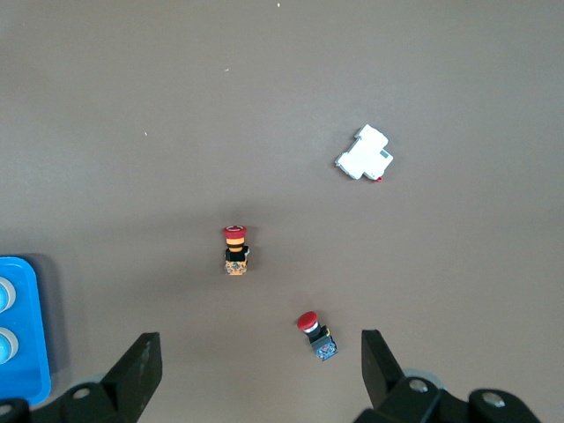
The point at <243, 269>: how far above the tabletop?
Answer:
25 mm
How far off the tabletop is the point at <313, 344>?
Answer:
28 mm
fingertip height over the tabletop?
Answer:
413 mm
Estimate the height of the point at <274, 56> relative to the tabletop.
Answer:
0 mm
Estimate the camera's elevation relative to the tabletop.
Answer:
567 mm
